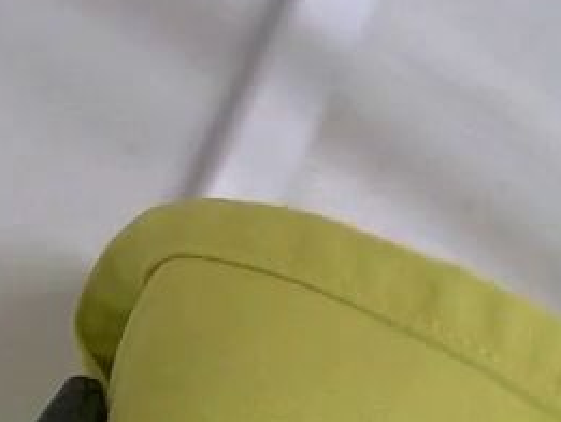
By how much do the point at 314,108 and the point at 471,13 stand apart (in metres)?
0.083

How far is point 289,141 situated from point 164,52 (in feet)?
0.201

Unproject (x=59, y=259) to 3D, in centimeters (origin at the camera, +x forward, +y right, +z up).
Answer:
(31.8, -8.6, -1.8)

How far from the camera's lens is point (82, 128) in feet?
1.072

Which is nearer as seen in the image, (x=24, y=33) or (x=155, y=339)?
(x=155, y=339)

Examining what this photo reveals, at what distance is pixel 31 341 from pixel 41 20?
12.5cm

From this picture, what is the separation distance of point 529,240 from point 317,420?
0.246m

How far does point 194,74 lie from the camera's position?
1.126 ft

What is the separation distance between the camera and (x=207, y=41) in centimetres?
34.7

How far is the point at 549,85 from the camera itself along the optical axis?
0.391 meters

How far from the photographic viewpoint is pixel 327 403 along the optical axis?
0.157m

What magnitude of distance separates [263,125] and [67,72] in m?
0.081

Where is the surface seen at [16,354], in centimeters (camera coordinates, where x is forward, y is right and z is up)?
(30.8, -10.1, -5.4)

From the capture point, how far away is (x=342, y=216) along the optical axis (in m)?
0.353

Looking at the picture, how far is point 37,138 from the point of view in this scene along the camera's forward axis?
1.052 feet

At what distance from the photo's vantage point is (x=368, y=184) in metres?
0.359

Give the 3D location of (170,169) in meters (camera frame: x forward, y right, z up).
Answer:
(0.335, -0.044, 0.016)

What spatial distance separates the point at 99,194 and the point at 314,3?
0.119 metres

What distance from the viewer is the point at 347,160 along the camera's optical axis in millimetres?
357
